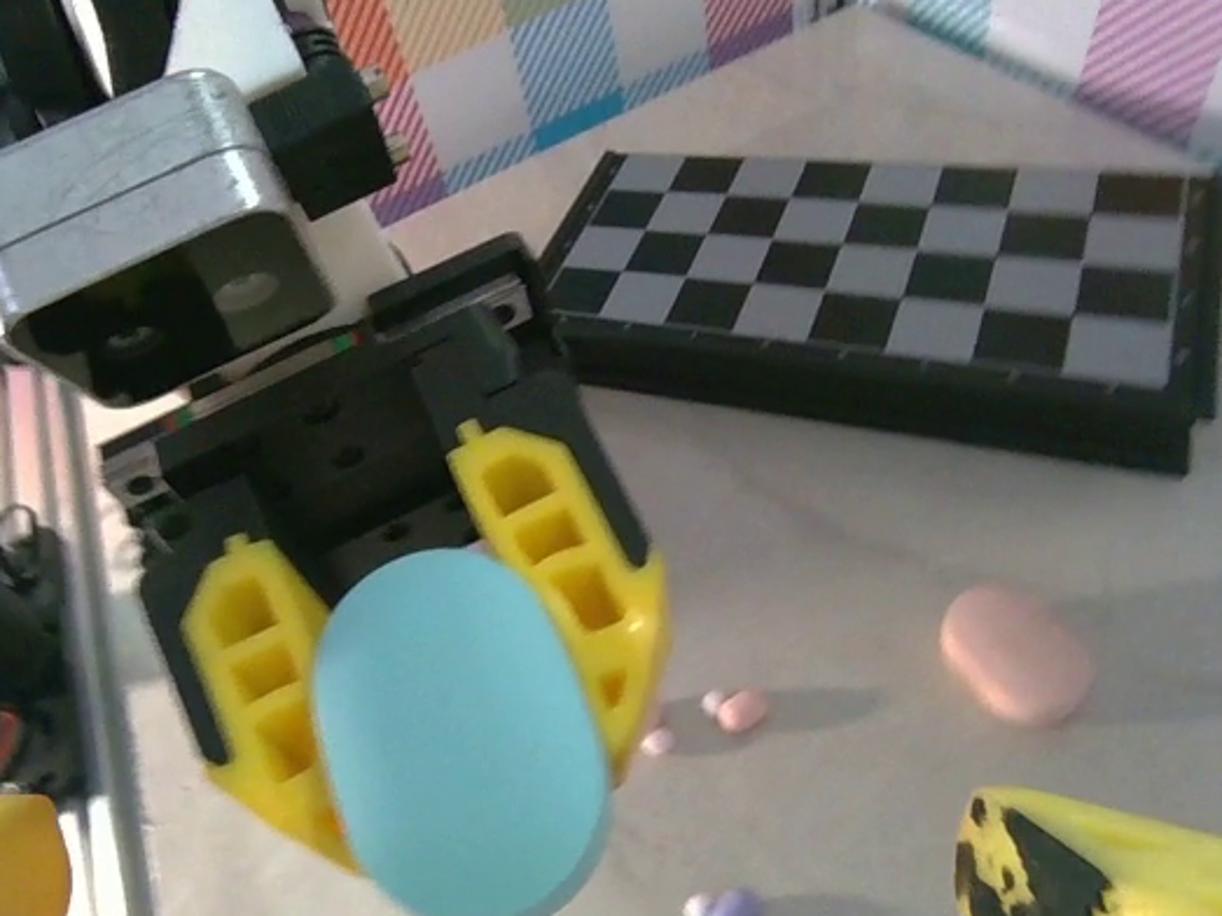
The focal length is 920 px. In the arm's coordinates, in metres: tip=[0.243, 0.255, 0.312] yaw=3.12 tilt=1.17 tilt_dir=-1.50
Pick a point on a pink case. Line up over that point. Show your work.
Pink case: at (1015, 653)
Spot straight below the gripper: below the image
Gap right in the image ≈ 0.156 m
Gap up in the image ≈ 0.157 m
Image right, in the arm's axes = (cos(yaw), sin(yaw)) = (cos(3.12), sin(3.12)) = (-1.000, 0.022)
Image up, in the arm's axes = (-sin(yaw), cos(yaw)) = (-0.022, -1.000)
Move = gap right × image right + gap up × image up = 0.156 × (-1.000, 0.022) + 0.157 × (-0.022, -1.000) = (-0.159, -0.154) m
Target = tip + move = (0.243, 0.255) + (-0.159, -0.154) = (0.084, 0.101) m
Length of the move = √((-0.159)² + (-0.154)²) = 0.221 m
Lined up before the move (within 0.02 m)? 0.221 ≥ 0.02, so no
